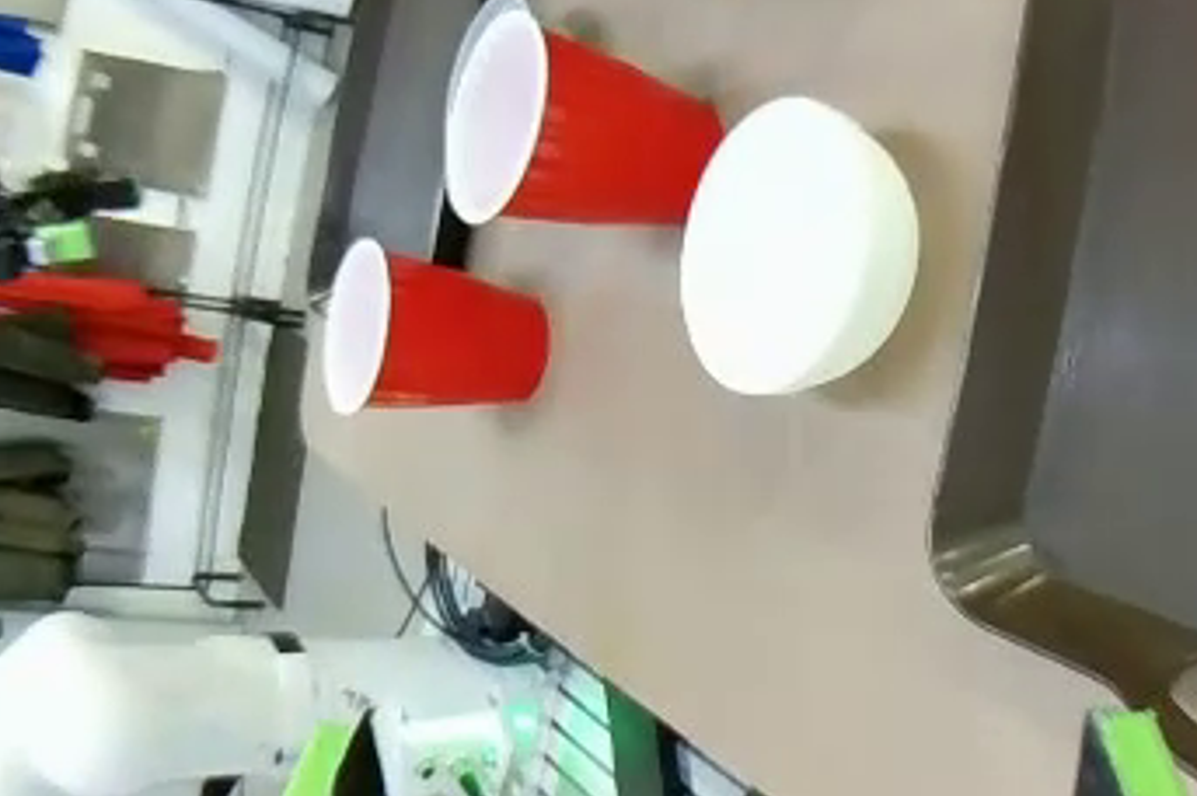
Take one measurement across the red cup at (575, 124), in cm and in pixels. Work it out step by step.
True size ~ 7.9 cm
Opposite edges: (523, 214), (613, 61)
Size in pixels = sqrt((613 - 523)**2 + (214 - 61)**2) = 178 px
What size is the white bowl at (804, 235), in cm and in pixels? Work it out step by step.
True size ~ 10.8 cm
Opposite edges: (799, 99), (799, 389)
Size in pixels = 389 - 99 = 290 px
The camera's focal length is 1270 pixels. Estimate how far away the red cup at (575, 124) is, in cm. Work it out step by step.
Distance = focal length * true size / size in pixels = 1270 * 7.9 / 178 = 56.4 cm
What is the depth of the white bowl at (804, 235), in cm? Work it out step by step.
Distance = focal length * true size / size in pixels = 1270 * 10.8 / 290 = 47.3 cm
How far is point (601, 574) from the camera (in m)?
0.640
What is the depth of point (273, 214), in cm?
403.6
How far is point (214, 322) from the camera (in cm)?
405.5
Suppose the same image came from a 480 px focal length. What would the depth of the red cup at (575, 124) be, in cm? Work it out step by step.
Distance = focal length * true size / size in pixels = 480 * 7.9 / 178 = 21.3 cm
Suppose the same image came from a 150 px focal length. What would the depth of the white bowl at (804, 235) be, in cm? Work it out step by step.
Distance = focal length * true size / size in pixels = 150 * 10.8 / 290 = 5.6 cm
